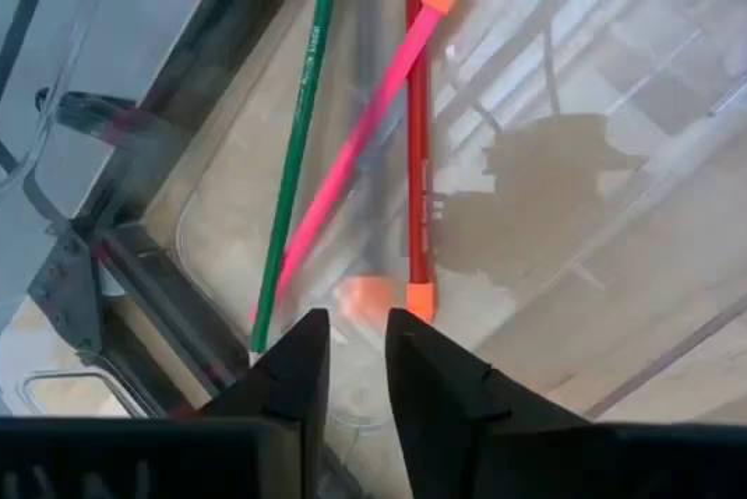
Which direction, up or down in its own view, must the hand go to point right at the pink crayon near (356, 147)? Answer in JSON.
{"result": "up"}
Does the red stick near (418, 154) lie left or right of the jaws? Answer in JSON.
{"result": "right"}
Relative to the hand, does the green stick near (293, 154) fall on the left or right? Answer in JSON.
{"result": "left"}
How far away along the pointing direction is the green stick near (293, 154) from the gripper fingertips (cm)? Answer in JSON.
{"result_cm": 10.0}
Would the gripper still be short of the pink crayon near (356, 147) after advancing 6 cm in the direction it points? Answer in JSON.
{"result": true}
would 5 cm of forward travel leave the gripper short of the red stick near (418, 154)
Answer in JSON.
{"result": true}
